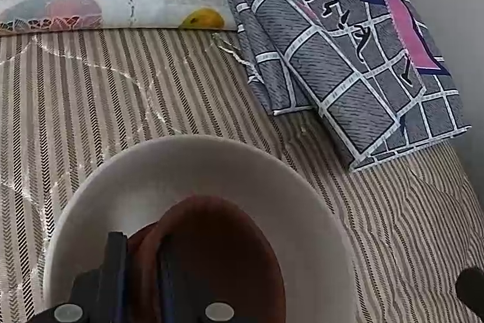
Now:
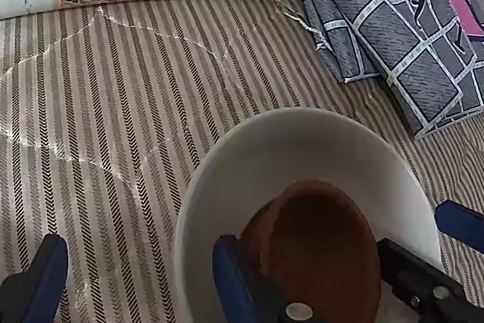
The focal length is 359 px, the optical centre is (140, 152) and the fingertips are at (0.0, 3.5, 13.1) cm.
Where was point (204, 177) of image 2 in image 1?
[88, 194]
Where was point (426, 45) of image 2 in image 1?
[361, 77]
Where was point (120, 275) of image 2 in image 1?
[21, 293]
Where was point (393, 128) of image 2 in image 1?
[325, 161]
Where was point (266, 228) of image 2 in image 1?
[154, 242]
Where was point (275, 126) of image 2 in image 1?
[169, 150]
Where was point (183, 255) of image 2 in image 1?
[54, 268]
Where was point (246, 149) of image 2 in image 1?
[137, 169]
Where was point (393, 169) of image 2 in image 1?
[301, 198]
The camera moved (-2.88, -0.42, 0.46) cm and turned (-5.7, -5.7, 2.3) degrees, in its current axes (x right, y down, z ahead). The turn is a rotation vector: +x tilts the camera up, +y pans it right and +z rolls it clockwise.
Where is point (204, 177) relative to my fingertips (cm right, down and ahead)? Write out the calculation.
Match in image 1: (88, 194)
Lens distortion: small
With the camera's turn undone = (88, 194) rotated by (5.7, 5.7, -2.3) degrees = (125, 159)
Parallax in x = 125 - 204 = -79 px
Pixels from centre = 125 - 140 = -15 px
Depth = (focal length × move right - pixels from centre × move ahead) / parallax = (359 × (-2.88) - (-15) × 0.46) / (-79) = (-1033.92 - (-6.9)) / (-79) = -1027.02 / (-79) = 13.0 cm
Right of the camera = (x - centre x) × depth / focal length = (204 - 140) × 13.0 / 359 = 2.3 cm
Down from the camera = (y - centre y) × depth / focal length = (177 - 152) × 13.0 / 359 = 0.9 cm
From the fingertips = (right, down, depth) - fingertips = (2.3, 0.9, 13.0) - (0.0, 3.5, 13.1) = (2.3, -2.6, -0.1) cm
Between the fingers? no
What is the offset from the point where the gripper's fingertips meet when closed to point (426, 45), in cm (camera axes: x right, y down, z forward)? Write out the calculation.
Match in image 1: (361, 77)
Lens distortion: too large to triangulate
Depth ≈ 17.4 cm
Right of the camera ≈ 19.0 cm
Down from the camera ≈ -7.1 cm
From the fingertips = (right, down, depth) - fingertips = (19.0, -7.1, 17.4) - (0.0, 3.5, 13.1) = (19.0, -10.6, 4.3) cm
Between the fingers? no
